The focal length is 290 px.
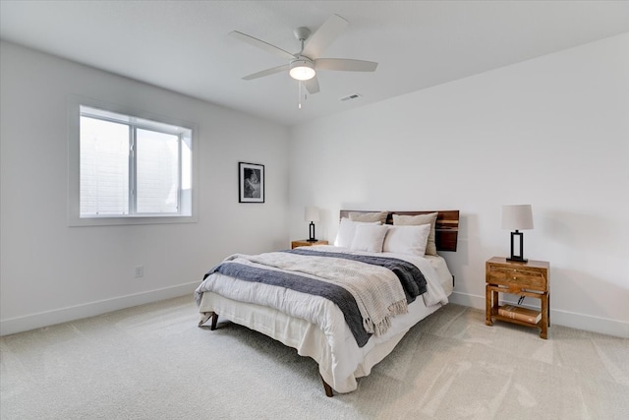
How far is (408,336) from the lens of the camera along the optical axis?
268cm

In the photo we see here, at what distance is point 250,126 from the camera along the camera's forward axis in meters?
4.90

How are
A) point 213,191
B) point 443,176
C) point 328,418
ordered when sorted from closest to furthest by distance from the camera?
point 328,418 < point 443,176 < point 213,191

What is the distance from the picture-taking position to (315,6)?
2.26 metres

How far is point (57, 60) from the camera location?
3.02 meters

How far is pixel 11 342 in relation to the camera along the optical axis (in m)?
2.58

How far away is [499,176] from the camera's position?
131 inches

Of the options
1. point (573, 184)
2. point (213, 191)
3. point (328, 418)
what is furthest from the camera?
point (213, 191)

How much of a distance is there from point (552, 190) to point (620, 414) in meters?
2.02

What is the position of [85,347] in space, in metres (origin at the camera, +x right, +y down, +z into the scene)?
(-1.96, 1.17, 2.51)

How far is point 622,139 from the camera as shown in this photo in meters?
2.68

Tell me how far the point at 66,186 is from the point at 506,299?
490 centimetres

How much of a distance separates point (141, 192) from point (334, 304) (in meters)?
3.13

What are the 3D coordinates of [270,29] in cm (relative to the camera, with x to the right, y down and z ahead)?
(-38, -156, 254)

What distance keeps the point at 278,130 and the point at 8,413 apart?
4683 millimetres

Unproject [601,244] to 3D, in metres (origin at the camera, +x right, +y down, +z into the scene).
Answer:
(2.70, 0.32, 2.76)

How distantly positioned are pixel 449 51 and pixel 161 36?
108 inches

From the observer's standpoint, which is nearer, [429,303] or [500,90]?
[429,303]

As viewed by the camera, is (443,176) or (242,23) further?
(443,176)

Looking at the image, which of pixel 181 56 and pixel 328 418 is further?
pixel 181 56

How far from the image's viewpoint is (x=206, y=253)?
4328 mm

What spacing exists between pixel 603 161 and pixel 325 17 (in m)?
2.87

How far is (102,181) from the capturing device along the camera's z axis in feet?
11.3
